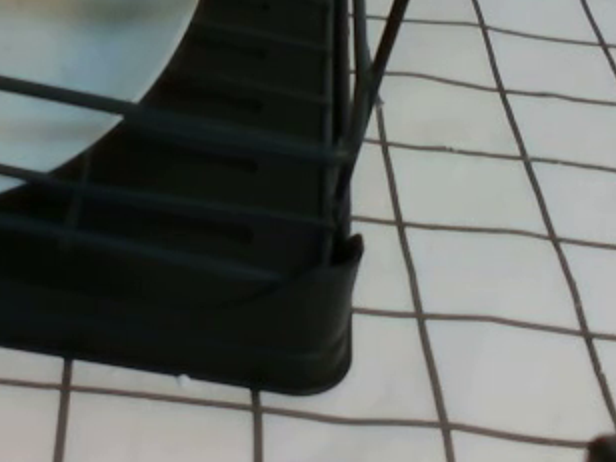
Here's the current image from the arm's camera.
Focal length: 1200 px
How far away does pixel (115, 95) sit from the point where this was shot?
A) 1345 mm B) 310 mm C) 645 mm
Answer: B)
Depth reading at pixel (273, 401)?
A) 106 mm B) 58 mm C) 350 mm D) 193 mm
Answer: C)
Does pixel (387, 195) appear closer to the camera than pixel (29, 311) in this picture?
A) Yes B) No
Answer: B)
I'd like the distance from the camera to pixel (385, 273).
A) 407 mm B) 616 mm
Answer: A)
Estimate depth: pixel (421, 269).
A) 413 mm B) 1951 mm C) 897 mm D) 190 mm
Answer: A)
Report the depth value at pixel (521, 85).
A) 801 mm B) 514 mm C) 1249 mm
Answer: B)
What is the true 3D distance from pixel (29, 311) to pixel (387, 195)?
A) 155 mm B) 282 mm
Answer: A)
